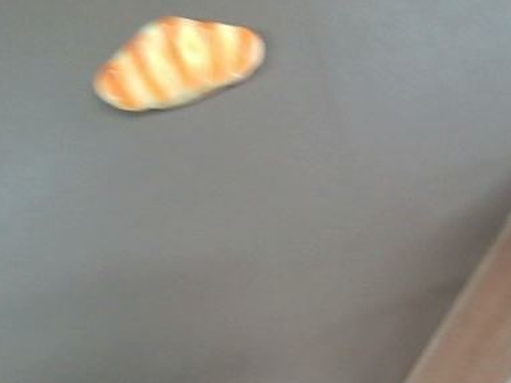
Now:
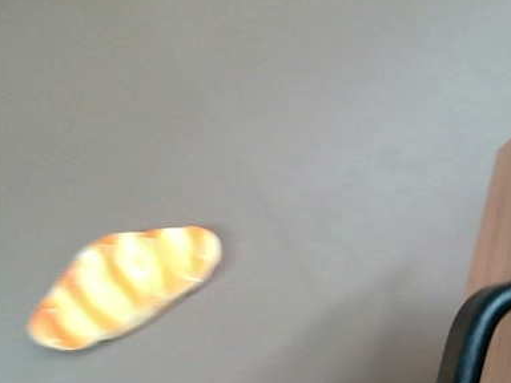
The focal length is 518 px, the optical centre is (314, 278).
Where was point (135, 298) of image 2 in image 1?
[185, 78]
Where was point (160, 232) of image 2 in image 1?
[215, 25]
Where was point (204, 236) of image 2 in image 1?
[251, 38]
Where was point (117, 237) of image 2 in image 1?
[178, 21]
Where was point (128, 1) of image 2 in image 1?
out of view
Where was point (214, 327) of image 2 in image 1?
[244, 120]
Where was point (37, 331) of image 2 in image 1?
[101, 86]
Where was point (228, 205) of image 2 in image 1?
[276, 15]
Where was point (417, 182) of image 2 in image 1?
[444, 36]
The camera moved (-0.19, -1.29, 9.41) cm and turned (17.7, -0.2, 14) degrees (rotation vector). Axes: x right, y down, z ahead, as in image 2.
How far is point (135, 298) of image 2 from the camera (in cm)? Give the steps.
Same point in image 1: (185, 78)
Lens distortion: small
Corrected for the turn = (185, 78) rotated by (-17.7, 0.2, -14) degrees = (171, 280)
Parallax in x = 171 − 135 = 36 px
Pixels from centre = 171 − 314 = -143 px
Depth = (focal length × move right − pixels from centre × move ahead) / parallax = (518 × (-0.19) − (-143) × 9.41) / 36 = (-98.42 − (-1345.63)) / 36 = 1247.21 / 36 = 34.6 cm
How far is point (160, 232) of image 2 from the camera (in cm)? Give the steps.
Same point in image 1: (215, 25)
Lens distortion: small
Corrected for the turn = (215, 25) rotated by (-17.7, 0.2, -14) degrees = (190, 228)
Parallax in x = 190 − 160 = 30 px
Pixels from centre = 190 − 314 = -124 px
Depth = (focal length × move right − pixels from centre × move ahead) / parallax = (518 × (-0.19) − (-124) × 9.41) / 30 = (-98.42 − (-1166.84)) / 30 = 1068.42 / 30 = 35.6 cm
